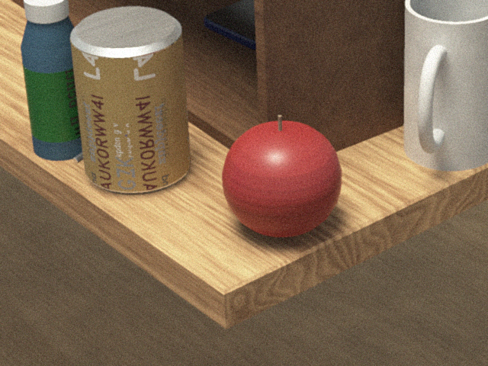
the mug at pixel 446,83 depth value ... 104.5 centimetres
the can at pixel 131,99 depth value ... 102.8 centimetres
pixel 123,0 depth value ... 132.5 centimetres
